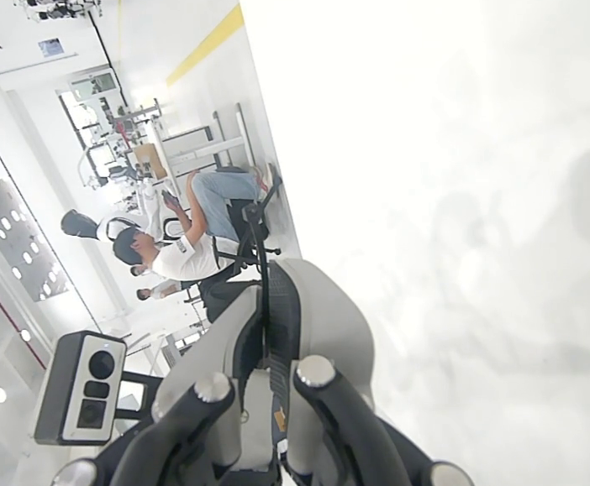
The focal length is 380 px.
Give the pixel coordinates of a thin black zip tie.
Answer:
(267, 290)

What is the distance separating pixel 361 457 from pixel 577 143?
18.1 cm

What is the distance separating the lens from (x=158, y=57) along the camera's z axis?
13.682 feet

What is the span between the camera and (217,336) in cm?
11.1

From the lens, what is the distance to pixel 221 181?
7.831 feet

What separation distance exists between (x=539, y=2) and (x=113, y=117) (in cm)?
675.6

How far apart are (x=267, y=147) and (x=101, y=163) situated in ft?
15.079

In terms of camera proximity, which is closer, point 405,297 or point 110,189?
point 405,297

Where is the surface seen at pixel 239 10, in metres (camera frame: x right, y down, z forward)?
(-0.312, -1.220, 2.113)

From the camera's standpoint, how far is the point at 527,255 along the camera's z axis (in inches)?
8.75

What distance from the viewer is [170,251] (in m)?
2.333

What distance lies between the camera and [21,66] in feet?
18.586

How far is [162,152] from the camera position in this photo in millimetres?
2460

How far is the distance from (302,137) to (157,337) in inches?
239.53

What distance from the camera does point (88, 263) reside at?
5.821m

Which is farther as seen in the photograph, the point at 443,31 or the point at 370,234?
the point at 370,234

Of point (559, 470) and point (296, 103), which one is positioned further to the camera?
point (296, 103)

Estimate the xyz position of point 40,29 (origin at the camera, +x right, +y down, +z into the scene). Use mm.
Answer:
(-3764, -3095, 5577)
